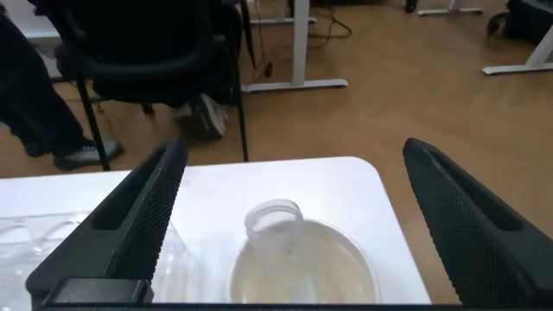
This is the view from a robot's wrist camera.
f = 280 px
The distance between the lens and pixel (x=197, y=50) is 82.8 cm.
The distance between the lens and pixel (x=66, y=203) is 28.7 cm.
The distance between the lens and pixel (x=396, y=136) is 135.9 cm.
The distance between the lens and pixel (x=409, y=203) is 110.1 cm.
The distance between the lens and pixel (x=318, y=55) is 190.1 cm.
